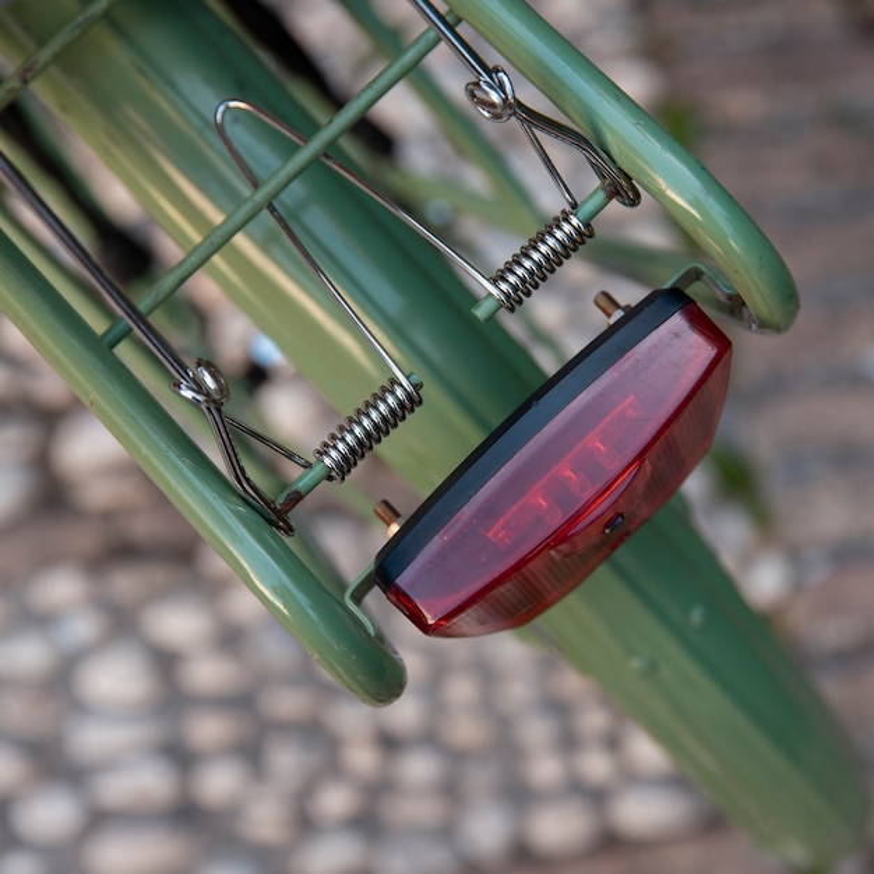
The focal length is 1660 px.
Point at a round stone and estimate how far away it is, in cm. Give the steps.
Position in the image: (655, 811)
Edges: (605, 811), (708, 811)
Size in the image = 708 − 605 = 103 px
Actual size ≈ 5.9 cm
Distance from the camera = focal length × actual size / size in the image = 1660 × 5.9 / 103 = 95.1 cm
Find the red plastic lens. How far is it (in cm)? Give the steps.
Position in the image: (568, 485)
Edges: (420, 627), (725, 337)
Size in the image = √((725 − 420)² + (627 − 337)²) = 421 px
Actual size ≈ 10.4 cm
Distance from the camera = focal length × actual size / size in the image = 1660 × 10.4 / 421 = 41.0 cm
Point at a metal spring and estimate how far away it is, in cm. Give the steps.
Position in the image: (367, 427)
Edges: (327, 465), (413, 384)
Size in the image = √((413 − 327)² + (465 − 384)²) = 118 px
Actual size ≈ 2.9 cm
Distance from the camera = focal length × actual size / size in the image = 1660 × 2.9 / 118 = 40.8 cm
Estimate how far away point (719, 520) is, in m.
0.964
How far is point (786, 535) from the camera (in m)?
0.959
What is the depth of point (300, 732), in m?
0.945
